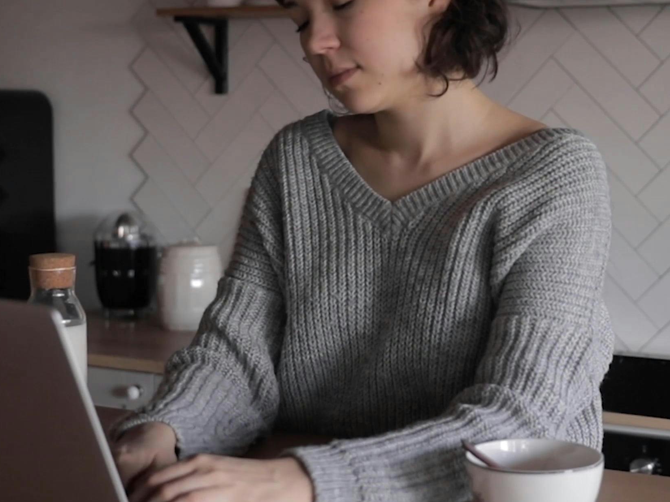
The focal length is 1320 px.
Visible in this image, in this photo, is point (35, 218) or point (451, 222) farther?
point (35, 218)

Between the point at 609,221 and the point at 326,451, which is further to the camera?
the point at 609,221

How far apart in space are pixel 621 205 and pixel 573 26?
38 centimetres

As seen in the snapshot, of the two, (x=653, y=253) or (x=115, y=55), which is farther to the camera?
(x=115, y=55)

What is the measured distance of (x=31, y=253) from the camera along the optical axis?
3.33 meters

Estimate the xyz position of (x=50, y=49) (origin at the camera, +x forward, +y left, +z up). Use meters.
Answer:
(3.40, 0.73, 0.52)

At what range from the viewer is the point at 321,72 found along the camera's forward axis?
1.44 metres

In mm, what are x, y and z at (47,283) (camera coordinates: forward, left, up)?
(1311, 281, -32)

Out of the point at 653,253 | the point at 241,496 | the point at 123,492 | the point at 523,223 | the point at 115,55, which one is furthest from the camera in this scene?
the point at 115,55

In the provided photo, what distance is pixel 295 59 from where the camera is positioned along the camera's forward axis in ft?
9.97

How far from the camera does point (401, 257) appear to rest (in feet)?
4.74

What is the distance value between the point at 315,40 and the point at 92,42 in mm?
2038

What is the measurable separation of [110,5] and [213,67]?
0.37 meters

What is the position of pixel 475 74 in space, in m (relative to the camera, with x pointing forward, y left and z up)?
(1.49, -0.16, 0.20)

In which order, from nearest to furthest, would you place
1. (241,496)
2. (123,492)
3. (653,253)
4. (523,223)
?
(123,492) → (241,496) → (523,223) → (653,253)

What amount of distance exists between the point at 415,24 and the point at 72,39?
2076 millimetres

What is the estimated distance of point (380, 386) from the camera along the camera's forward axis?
143 cm

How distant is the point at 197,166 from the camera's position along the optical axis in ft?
10.5

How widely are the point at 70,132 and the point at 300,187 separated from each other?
1.97 meters

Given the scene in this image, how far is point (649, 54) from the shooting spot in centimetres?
264

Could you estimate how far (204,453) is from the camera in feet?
3.83

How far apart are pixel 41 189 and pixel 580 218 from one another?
7.38ft

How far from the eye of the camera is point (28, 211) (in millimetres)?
3319
